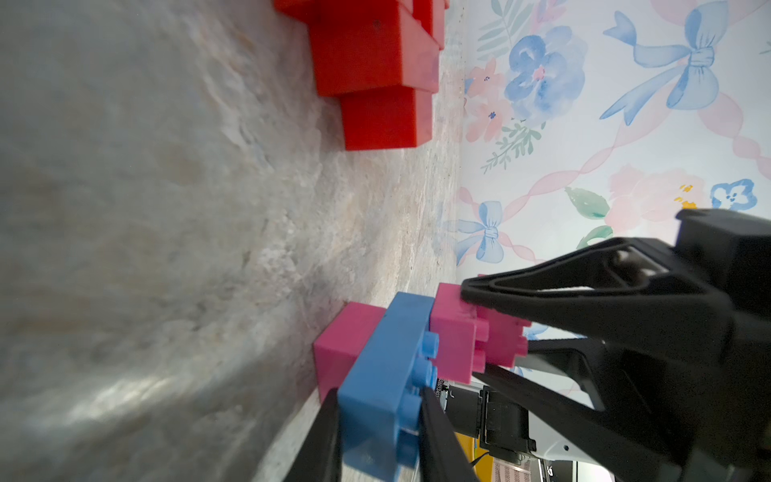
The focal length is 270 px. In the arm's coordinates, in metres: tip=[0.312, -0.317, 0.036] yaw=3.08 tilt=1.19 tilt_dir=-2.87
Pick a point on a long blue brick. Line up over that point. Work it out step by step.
Long blue brick: at (387, 375)
Where the gripper would land: (328, 382)
Offset right in the image: about -0.007 m (measured in the arm's xy plane; from this camera angle, the point appears right of the landing spot)
Offset up in the image: about 0.014 m
Image right, in the arm's axes = (cos(yaw), sin(yaw)) = (cos(3.08), sin(3.08)) = (-0.998, 0.062)
Image up, in the arm's axes = (-sin(yaw), cos(yaw)) = (-0.062, -0.998)
Move = offset right * image right + offset up * image up = -0.007 * (-0.998, 0.062) + 0.014 * (-0.062, -0.998) = (0.006, -0.014) m
Goal = tip + move = (0.312, -0.317) + (0.006, -0.014) = (0.318, -0.331) m
Distance to move = sqrt(0.006^2 + (-0.014)^2) = 0.015 m
Lined up to begin with (within 0.02 m)? 0.015 < 0.02, so yes
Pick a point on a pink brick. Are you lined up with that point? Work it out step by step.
Pink brick: at (342, 346)
Where the gripper would land: (328, 382)
Offset right in the image: about 0.001 m
Offset up in the image: about 0.014 m
Image right, in the arm's axes = (cos(yaw), sin(yaw)) = (cos(3.08), sin(3.08)) = (-0.998, 0.062)
Image up, in the arm's axes = (-sin(yaw), cos(yaw)) = (-0.062, -0.998)
Move = offset right * image right + offset up * image up = 0.001 * (-0.998, 0.062) + 0.014 * (-0.062, -0.998) = (-0.002, -0.014) m
Goal = tip + move = (0.312, -0.317) + (-0.002, -0.014) = (0.310, -0.331) m
Distance to move = sqrt((-0.002)^2 + (-0.014)^2) = 0.014 m
Lined up (within 0.02 m)? 0.014 < 0.02, so yes
